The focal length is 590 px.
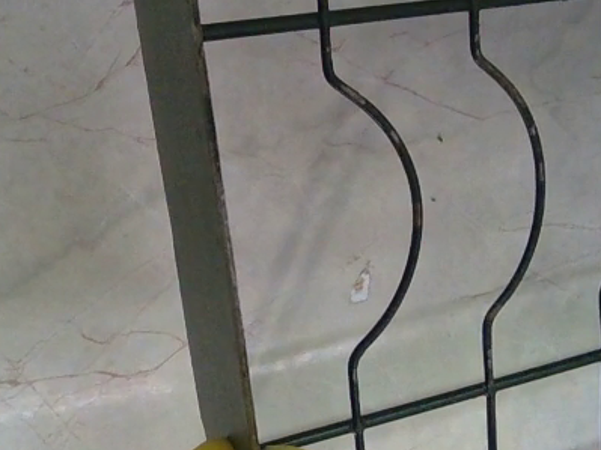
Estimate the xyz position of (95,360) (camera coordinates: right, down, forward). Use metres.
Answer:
(-0.049, 0.032, 0.137)

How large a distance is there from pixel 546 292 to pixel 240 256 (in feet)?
0.312

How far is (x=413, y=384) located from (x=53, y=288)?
101mm

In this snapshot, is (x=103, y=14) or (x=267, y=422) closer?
(x=103, y=14)

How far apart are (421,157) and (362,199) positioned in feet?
0.063

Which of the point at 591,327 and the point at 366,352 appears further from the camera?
the point at 591,327

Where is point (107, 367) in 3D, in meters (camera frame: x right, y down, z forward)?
(-0.046, 0.034, 0.138)

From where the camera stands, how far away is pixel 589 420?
0.643 feet

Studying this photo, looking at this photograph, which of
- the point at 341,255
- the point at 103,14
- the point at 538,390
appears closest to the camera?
the point at 103,14

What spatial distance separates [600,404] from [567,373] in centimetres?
2.0

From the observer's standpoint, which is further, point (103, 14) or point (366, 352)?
point (366, 352)

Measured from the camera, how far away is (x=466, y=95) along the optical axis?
0.519 feet

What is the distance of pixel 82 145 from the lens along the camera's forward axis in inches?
5.03

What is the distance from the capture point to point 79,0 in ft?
0.403

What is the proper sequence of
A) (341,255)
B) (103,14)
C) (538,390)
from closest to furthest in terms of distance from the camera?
(103,14) < (341,255) < (538,390)

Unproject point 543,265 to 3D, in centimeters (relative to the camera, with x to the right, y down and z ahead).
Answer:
(7.1, 1.2, 17.7)

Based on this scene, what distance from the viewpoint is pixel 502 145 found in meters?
0.165

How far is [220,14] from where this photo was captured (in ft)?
0.437

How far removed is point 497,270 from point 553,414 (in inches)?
2.22

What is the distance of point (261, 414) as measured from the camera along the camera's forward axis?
155 mm

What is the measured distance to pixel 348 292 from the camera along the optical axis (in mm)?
157

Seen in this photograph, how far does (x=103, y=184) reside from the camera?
0.131 metres
